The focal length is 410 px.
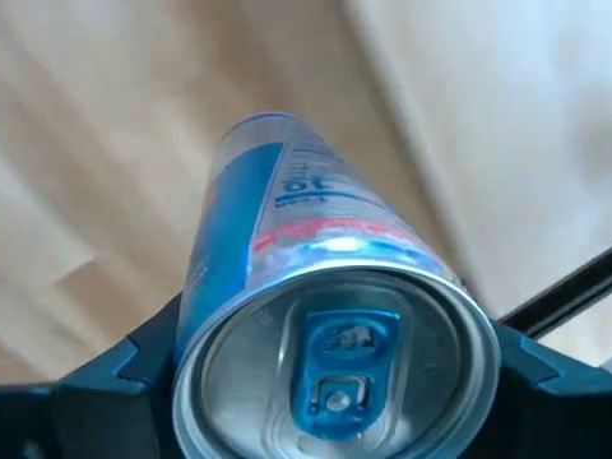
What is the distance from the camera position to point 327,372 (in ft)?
0.218

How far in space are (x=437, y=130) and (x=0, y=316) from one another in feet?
1.009

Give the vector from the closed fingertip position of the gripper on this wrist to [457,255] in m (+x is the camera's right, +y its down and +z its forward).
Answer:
(0.102, 0.000, 0.189)

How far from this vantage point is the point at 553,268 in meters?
0.322

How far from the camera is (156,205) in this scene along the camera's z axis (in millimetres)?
266

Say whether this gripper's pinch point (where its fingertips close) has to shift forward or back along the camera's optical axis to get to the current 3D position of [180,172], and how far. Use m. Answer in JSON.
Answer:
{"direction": "forward", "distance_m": 0.153}

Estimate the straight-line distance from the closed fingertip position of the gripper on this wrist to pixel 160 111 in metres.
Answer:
0.188

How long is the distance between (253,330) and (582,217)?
12.65 inches

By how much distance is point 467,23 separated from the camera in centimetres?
23.1

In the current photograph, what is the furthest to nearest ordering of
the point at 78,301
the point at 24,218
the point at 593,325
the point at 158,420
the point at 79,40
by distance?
1. the point at 593,325
2. the point at 78,301
3. the point at 24,218
4. the point at 79,40
5. the point at 158,420

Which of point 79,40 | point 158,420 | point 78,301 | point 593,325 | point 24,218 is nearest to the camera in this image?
point 158,420

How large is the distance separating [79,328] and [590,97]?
373 millimetres

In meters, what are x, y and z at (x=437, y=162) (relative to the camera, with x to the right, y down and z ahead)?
(0.080, -0.041, 0.260)

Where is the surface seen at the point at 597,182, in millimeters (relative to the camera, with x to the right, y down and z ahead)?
(203, -32, 300)

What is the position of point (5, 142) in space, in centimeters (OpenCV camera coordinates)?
(-17.4, -5.1, 22.8)

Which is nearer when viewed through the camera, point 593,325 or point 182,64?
point 182,64

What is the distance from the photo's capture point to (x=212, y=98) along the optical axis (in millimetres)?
252

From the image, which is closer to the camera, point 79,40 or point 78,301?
point 79,40

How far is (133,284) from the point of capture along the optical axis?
282 mm

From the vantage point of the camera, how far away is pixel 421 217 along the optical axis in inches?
12.83

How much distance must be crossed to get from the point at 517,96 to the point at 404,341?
0.239 metres

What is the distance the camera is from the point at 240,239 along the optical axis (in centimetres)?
7.4

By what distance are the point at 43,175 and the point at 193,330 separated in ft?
0.769

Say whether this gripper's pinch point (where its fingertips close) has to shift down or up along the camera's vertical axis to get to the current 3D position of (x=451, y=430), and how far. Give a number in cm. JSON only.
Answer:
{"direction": "down", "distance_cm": 1.7}

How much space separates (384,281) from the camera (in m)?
0.066

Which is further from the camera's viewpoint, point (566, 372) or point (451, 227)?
point (451, 227)

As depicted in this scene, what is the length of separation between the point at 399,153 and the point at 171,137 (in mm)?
158
